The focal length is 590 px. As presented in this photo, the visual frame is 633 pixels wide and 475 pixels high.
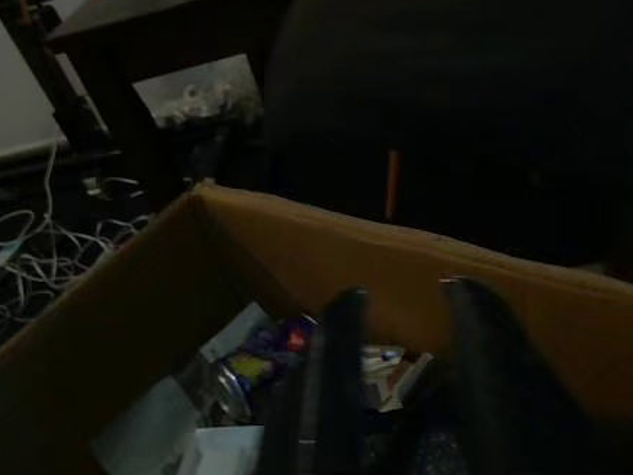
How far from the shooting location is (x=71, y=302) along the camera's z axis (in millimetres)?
362

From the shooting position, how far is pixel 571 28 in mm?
440

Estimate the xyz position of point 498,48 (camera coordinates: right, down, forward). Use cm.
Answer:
(15.1, -15.6, 47.0)

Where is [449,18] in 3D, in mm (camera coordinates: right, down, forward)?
(112, -185, 483)

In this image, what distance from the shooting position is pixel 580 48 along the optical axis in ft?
1.449

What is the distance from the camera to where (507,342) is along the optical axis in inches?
3.23

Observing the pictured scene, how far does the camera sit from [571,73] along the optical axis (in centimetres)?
45.1

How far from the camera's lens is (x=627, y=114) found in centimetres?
44.6

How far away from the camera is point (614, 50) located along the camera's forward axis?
43.1 centimetres

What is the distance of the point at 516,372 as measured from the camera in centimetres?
7.8

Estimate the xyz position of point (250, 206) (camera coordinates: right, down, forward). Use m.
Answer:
(-0.043, -0.020, 0.391)

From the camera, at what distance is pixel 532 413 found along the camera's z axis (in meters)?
0.076
